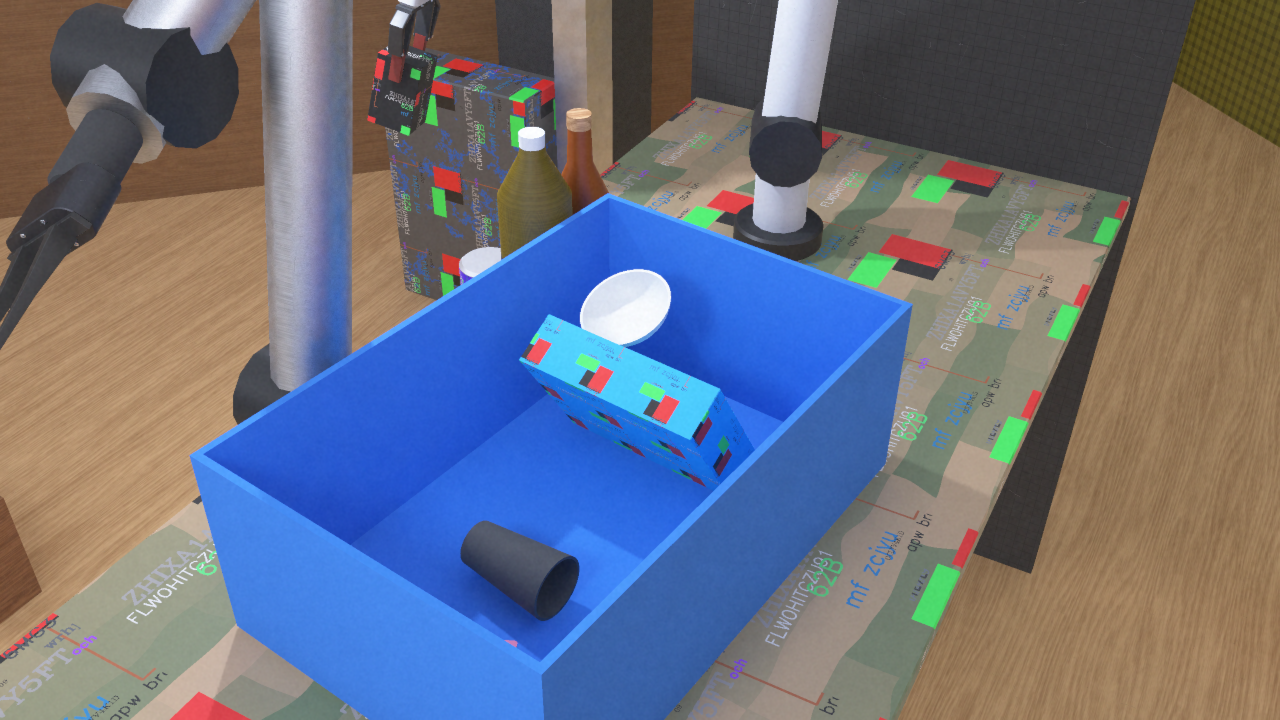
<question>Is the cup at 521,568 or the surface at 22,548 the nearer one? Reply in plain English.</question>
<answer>The cup at 521,568 is closer.</answer>
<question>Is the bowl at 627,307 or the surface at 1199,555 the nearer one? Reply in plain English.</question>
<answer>The bowl at 627,307 is closer.</answer>
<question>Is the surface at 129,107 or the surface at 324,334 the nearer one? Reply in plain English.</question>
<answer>The surface at 129,107 is closer.</answer>
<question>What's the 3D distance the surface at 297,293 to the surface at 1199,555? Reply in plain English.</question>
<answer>approx 7 feet</answer>
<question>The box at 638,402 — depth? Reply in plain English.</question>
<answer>Looks like 4 feet.</answer>
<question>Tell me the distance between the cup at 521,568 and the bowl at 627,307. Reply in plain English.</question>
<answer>About 1 foot apart.</answer>
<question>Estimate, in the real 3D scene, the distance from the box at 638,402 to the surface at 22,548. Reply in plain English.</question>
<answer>I get 5 feet.</answer>
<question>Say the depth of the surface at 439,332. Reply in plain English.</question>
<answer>About 4 feet from the camera.</answer>
